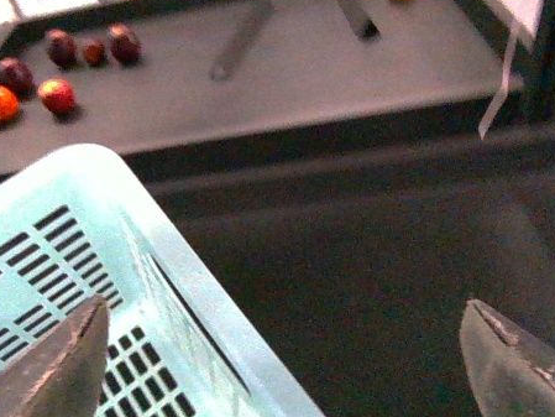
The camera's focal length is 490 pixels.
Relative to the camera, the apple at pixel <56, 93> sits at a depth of 1.069 m.
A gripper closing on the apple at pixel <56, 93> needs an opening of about 0.069 m.
